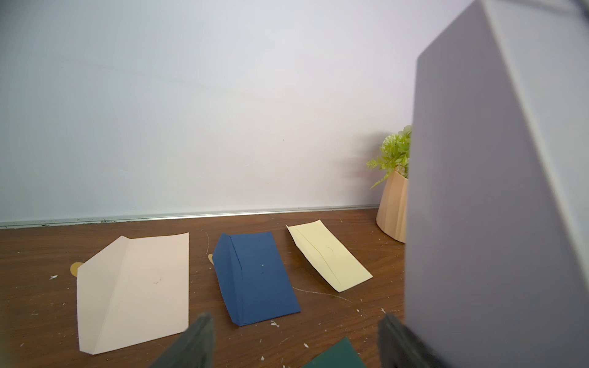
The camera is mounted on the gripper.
Q1. Estimate how far from the lens the green envelope at <340, 357> is. In cm, please. Digits only.
A1. 32.8

Q2. Planning a pinch grasp: is the blue envelope at <254, 282> narrower than the 20 cm finger gap? (yes/no)
A2. yes

Q3. Next, the distance between the blue envelope at <254, 282> and the green envelope at <340, 357>. In cm, please. Digits only.
A3. 18.8

